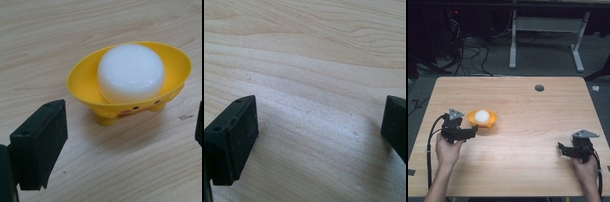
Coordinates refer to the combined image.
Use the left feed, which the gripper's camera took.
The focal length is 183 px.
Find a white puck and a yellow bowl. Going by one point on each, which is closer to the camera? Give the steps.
White puck: pixel (130, 71), depth ≈ 16.8 cm
Yellow bowl: pixel (80, 82), depth ≈ 18.8 cm
Comparison: 16.8 < 18.8
Closer to the camera: white puck
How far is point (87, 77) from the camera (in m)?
0.19
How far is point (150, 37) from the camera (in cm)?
29.0
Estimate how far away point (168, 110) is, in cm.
22.2
